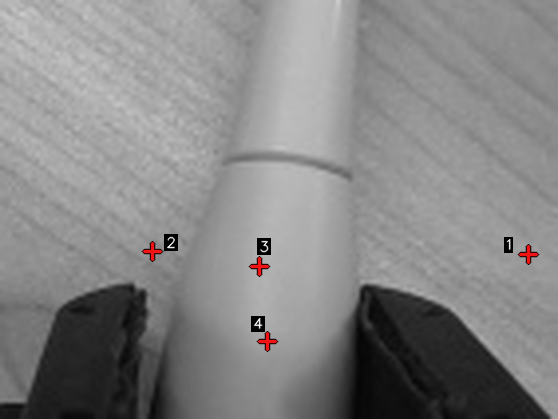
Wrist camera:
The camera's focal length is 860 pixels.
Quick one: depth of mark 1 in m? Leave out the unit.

0.119

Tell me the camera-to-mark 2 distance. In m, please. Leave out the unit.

0.117

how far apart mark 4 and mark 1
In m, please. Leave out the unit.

0.048

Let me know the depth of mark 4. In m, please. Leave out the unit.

0.085

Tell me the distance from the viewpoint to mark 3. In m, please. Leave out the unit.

0.088

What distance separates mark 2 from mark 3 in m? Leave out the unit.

0.033

